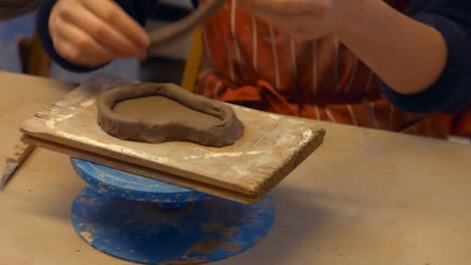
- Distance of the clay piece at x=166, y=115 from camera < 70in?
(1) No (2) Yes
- 2
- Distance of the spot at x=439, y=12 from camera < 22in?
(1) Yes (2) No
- 2
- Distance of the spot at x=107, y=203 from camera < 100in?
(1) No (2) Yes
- 2
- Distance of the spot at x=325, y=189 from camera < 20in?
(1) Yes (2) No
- 2
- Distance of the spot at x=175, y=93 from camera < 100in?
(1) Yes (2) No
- 1
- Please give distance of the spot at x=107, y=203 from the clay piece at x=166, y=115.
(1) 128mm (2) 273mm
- 1
